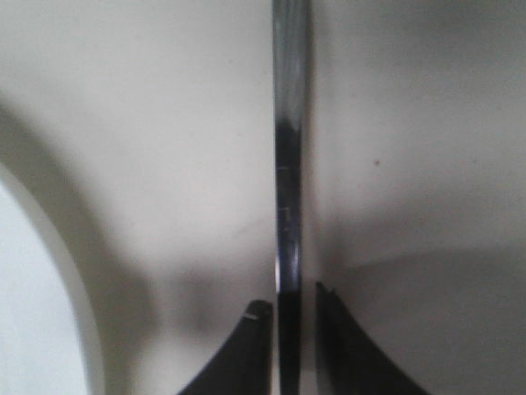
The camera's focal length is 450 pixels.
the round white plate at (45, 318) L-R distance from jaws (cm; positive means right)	-7
